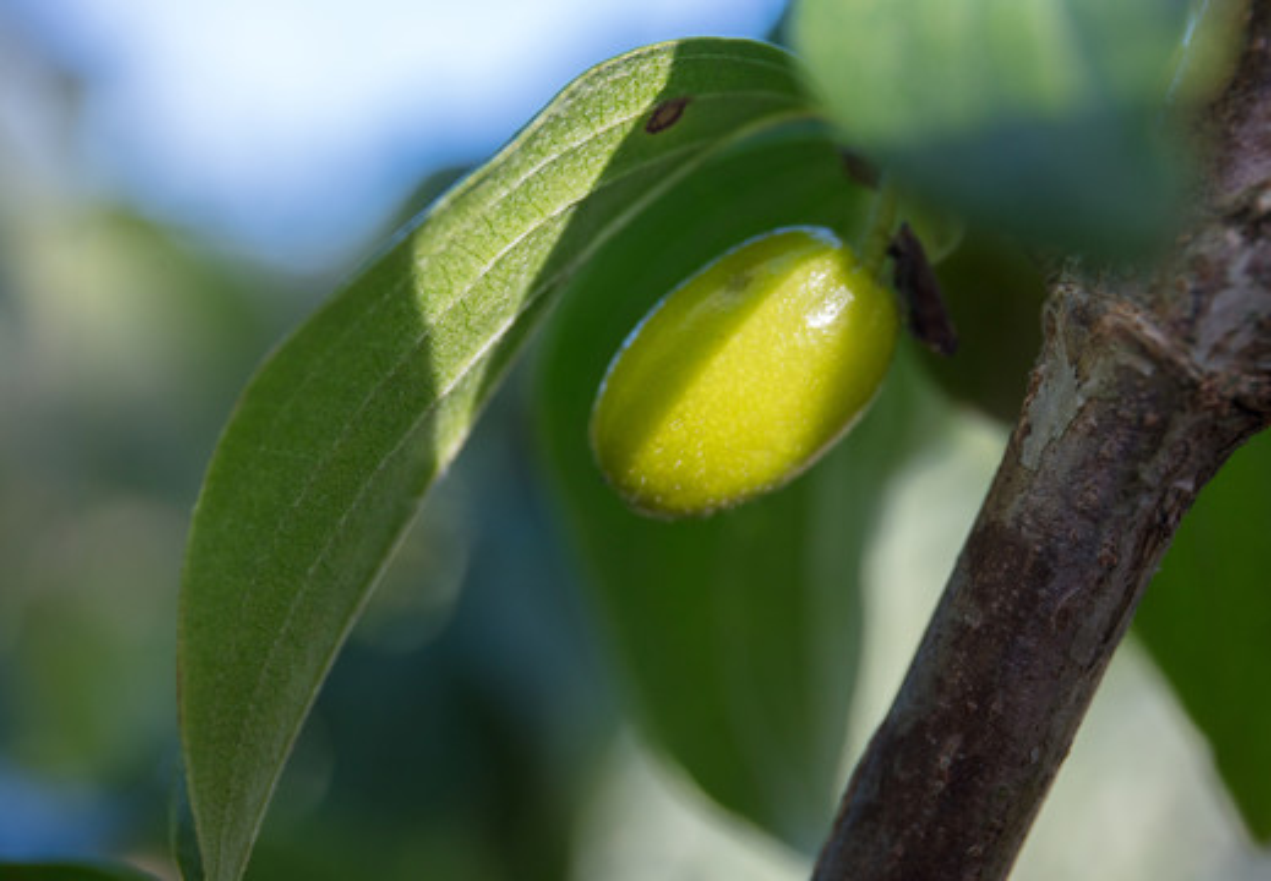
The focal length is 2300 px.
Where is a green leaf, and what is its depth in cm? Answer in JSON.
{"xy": [738, 571], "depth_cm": 16.3}
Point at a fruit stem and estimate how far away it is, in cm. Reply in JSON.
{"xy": [880, 228], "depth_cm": 12.3}
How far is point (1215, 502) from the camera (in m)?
0.144
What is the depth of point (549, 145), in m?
0.109
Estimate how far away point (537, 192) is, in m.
0.111
